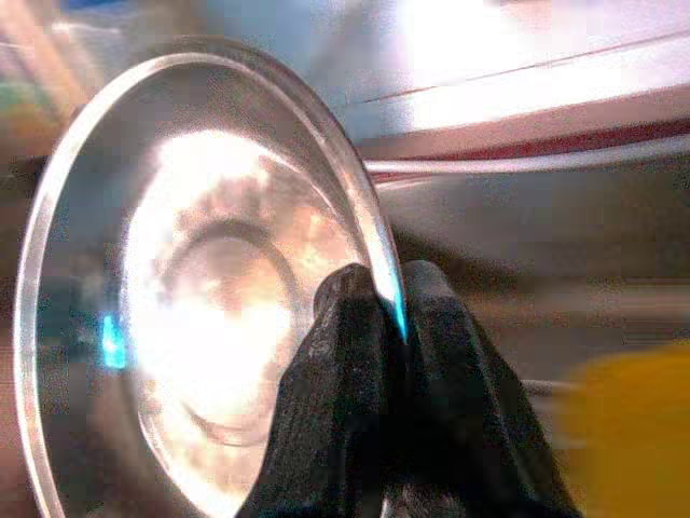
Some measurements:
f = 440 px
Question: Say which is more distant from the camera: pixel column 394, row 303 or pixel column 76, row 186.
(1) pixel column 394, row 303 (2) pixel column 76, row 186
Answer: 2

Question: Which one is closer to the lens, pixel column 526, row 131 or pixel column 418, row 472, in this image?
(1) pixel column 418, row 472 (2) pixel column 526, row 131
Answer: 1

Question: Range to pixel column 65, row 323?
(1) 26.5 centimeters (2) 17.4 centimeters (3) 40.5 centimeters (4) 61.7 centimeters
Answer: 2

